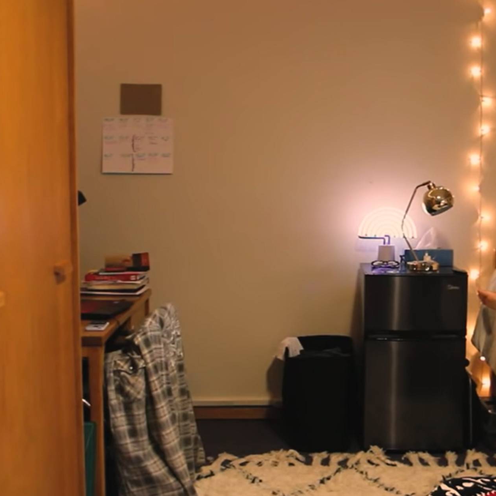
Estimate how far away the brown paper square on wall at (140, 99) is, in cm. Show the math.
Edge pixels: (119, 99), (162, 99)
True size ≈ 19.3 cm
Size in pixels = 162 - 119 = 43 px
Focal length ≈ 850 px
Distance from the camera = focal length · true size / size in pixels = 850 · 19.3 / 43 = 381.5 cm
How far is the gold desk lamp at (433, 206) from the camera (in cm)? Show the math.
Edge pixels: (444, 187), (409, 261)
True size ≈ 34.5 cm
Size in pixels = √((444 - 409)² + (261 - 187)²) = 82 px
Distance from the camera = focal length · true size / size in pixels = 850 · 34.5 / 82 = 357.6 cm
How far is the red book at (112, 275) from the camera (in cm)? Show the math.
Edge pixels: (84, 275), (147, 275)
True size ≈ 24.0 cm
Size in pixels = 147 - 84 = 63 px
Distance from the camera = focal length · true size / size in pixels = 850 · 24.0 / 63 = 323.8 cm
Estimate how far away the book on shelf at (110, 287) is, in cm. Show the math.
Edge pixels: (80, 287), (146, 287)
True size ≈ 24.4 cm
Size in pixels = 146 - 80 = 66 px
Distance from the camera = focal length · true size / size in pixels = 850 · 24.4 / 66 = 314.2 cm
